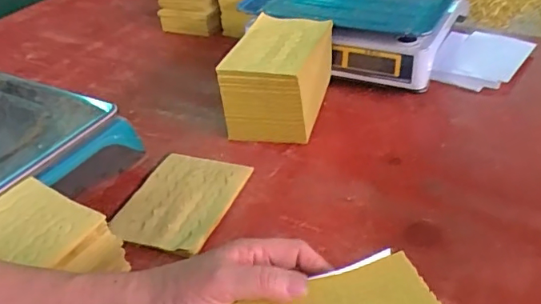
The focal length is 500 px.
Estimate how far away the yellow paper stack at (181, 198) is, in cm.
61.4
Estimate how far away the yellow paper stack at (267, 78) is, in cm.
73.9
